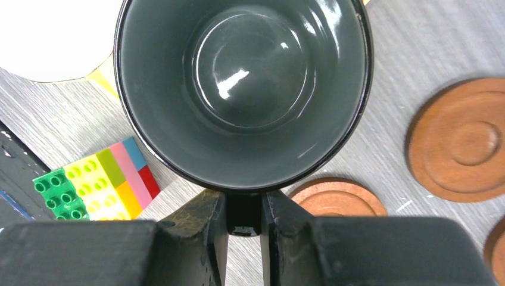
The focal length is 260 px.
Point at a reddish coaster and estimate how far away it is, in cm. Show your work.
Location: (455, 144)
Edge pixels: (456, 86), (456, 201)
Size in pixels = 201 - 86 = 115 px
Actual size: about 10.3 cm
Depth = focal length * actual size / size in pixels = 260 * 10.3 / 115 = 23.3 cm
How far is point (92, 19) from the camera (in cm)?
11.7
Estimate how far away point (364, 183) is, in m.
0.246
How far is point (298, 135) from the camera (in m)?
0.119
